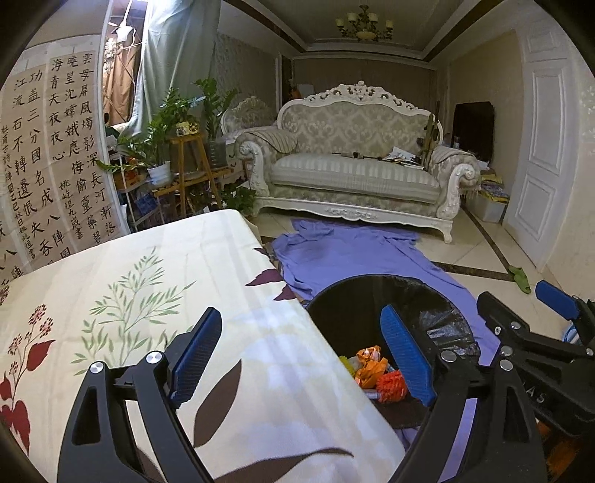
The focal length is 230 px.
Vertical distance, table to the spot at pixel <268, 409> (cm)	0.0
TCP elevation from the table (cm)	8.4
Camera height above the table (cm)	18.6
